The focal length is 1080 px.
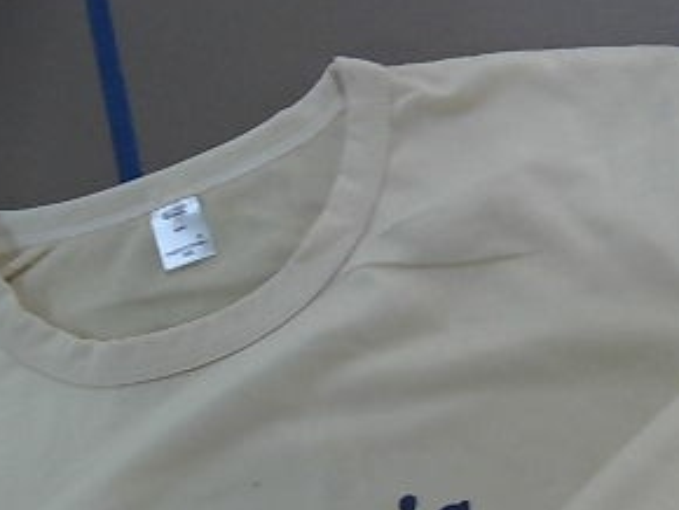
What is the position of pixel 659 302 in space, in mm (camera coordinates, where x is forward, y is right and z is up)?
(377, 111, -17)

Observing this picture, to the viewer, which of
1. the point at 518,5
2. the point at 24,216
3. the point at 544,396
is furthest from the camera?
the point at 24,216

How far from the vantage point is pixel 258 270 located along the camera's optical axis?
41.6cm

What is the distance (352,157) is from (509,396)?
4.29 inches

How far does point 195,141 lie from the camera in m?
0.435

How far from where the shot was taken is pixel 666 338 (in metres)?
0.374

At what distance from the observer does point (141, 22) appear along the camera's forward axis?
45.3 cm

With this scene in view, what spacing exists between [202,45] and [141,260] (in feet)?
0.303

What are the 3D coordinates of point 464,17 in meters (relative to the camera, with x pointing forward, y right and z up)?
(0.419, 0.049, 0.092)

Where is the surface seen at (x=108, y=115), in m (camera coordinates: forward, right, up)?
(0.447, -0.095, 0.058)

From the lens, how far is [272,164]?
1.393ft

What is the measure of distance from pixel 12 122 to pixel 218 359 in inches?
5.53

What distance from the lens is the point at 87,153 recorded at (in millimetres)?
445

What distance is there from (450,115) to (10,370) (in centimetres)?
20.0

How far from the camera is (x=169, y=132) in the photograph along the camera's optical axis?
43.8 cm

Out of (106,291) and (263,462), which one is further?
(106,291)

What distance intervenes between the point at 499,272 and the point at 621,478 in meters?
0.149

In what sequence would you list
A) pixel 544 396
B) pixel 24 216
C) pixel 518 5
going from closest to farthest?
pixel 544 396 → pixel 518 5 → pixel 24 216

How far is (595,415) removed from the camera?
0.374 metres

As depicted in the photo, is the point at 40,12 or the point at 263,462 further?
the point at 40,12

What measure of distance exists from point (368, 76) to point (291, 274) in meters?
0.083

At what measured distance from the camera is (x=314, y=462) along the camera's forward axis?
39.3 cm

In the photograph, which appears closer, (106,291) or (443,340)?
(443,340)
